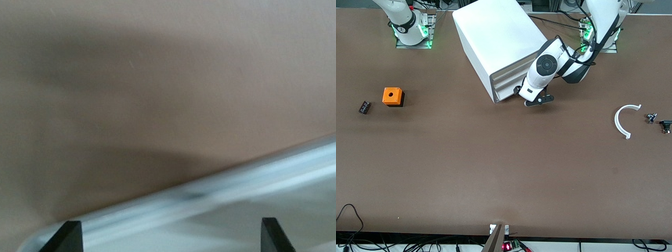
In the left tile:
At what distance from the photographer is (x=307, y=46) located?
177 millimetres

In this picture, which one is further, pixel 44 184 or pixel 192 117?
pixel 44 184

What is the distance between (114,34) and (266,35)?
0.091 meters

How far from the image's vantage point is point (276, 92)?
19.0 cm

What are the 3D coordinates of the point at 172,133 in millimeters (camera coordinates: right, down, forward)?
(3, 5, 206)

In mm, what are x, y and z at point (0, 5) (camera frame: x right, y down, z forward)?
(-96, -69, 178)

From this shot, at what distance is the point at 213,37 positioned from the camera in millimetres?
178

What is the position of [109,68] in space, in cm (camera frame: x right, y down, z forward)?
(-3.6, -3.6, 19.0)

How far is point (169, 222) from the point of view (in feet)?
0.729

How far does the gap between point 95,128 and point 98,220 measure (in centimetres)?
6.8

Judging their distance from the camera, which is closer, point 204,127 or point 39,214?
point 204,127

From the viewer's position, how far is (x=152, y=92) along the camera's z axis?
195 mm

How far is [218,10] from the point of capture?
0.172 m

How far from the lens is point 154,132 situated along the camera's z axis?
0.678 ft

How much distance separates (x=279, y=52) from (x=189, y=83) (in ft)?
0.192

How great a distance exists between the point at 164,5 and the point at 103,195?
0.460 ft

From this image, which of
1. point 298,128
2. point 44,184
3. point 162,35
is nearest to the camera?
point 162,35

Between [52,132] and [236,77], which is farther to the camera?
[52,132]

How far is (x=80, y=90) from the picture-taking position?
19.7 cm

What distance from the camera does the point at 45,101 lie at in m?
0.201

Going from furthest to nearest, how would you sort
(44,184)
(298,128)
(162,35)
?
1. (44,184)
2. (298,128)
3. (162,35)

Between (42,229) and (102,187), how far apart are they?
6.3cm
